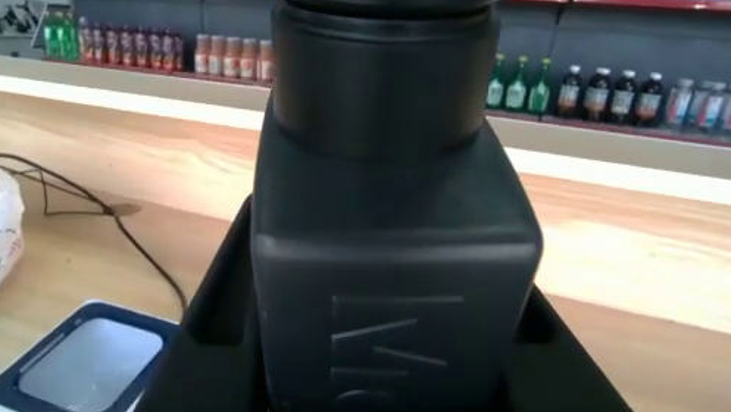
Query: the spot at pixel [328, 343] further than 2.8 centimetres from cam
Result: yes
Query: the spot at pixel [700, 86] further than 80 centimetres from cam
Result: yes
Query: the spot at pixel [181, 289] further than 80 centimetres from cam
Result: no
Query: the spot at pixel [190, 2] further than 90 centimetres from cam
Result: yes
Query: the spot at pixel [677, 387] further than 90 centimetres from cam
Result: no
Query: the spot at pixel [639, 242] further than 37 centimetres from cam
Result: yes
